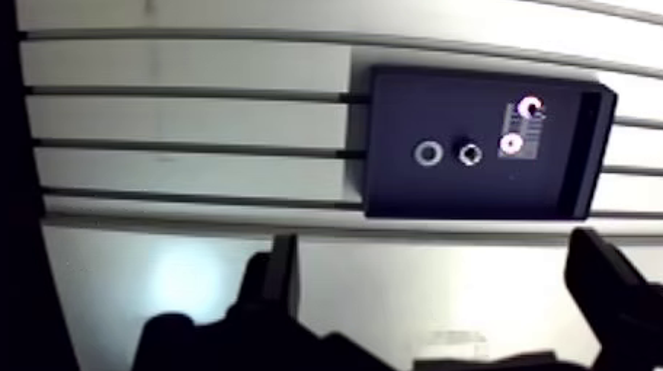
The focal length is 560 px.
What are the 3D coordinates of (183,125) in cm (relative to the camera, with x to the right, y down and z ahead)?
(-12.4, -5.0, 45.8)

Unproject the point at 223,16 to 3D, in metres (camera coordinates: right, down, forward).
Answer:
(-0.084, -0.131, 0.416)

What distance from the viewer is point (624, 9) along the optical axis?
42.1cm

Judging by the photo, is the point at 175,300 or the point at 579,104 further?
the point at 175,300

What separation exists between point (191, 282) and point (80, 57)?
0.234 meters

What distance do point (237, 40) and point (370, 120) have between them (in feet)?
0.399

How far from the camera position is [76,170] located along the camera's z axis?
1.552ft

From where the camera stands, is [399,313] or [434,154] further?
[399,313]

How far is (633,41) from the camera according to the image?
42.8 centimetres

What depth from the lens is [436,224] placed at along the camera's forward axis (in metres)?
0.508

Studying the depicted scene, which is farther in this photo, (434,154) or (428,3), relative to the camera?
(434,154)

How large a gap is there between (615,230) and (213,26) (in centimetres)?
43.5

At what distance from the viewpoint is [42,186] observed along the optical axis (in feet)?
1.580

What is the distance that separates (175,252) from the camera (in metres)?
0.503

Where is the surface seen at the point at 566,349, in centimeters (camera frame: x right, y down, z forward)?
(27.1, 19.0, 58.5)

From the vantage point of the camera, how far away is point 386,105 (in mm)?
447

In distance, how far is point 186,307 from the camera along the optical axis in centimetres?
53.4

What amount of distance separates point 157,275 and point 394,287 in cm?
22.9

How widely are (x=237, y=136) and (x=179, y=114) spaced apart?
0.053 m

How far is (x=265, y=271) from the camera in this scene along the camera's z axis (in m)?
0.143

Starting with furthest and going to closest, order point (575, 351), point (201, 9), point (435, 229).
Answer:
point (575, 351), point (435, 229), point (201, 9)

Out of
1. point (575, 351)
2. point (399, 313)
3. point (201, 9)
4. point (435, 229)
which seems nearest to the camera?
point (201, 9)

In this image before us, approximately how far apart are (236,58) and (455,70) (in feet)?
0.579
